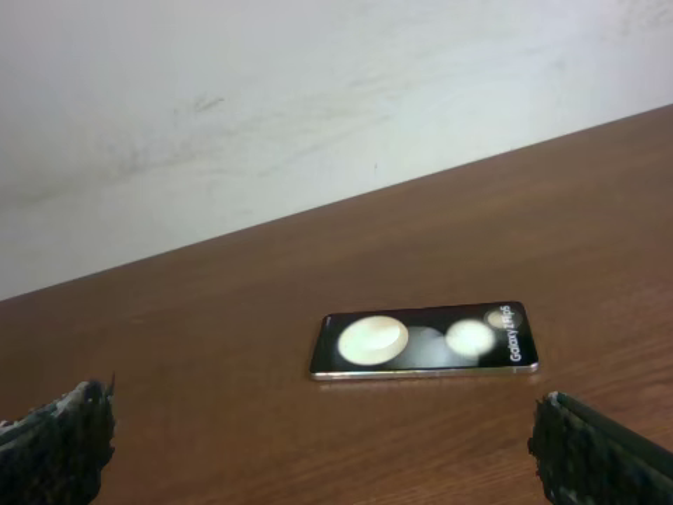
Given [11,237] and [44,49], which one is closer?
[44,49]

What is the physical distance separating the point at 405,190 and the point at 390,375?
0.334m

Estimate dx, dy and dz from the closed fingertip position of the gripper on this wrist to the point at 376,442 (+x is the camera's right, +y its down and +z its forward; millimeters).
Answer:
(28, 87, 195)

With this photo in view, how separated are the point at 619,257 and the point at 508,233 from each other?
0.103 m

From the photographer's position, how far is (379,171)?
0.624 m

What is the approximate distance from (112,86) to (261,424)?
0.429m

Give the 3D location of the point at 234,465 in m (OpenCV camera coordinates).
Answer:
(-0.068, 0.141, 0.300)

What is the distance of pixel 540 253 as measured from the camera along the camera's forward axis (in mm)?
422

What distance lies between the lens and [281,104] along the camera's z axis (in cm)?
56.5

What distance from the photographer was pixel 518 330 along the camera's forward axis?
33.3cm

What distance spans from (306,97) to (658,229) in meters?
0.401

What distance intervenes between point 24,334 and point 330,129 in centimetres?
44.3

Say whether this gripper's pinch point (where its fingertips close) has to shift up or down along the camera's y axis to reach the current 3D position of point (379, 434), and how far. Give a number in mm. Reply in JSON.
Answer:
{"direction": "down", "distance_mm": 84}

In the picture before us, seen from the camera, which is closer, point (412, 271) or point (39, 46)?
point (412, 271)

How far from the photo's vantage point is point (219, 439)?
0.323m

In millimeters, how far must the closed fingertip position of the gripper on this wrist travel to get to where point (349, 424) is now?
227

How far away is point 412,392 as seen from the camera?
31.7 centimetres

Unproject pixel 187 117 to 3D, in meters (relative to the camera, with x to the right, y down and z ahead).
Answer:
(-0.182, -0.165, 0.554)

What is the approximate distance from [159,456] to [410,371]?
18.9 cm

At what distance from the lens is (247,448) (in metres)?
0.309

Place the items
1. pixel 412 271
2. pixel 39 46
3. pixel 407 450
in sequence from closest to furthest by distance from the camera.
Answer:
pixel 407 450 → pixel 412 271 → pixel 39 46

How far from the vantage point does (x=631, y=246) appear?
0.397 meters

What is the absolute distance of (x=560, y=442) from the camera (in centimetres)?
9.0

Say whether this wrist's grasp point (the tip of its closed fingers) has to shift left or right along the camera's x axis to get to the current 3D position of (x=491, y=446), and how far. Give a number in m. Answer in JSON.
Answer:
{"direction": "right", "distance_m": 0.093}

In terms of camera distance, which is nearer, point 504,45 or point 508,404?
point 508,404

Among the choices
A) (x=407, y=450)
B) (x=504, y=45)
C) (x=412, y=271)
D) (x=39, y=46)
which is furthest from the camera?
(x=504, y=45)

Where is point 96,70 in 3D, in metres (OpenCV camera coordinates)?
(-0.276, -0.209, 0.517)
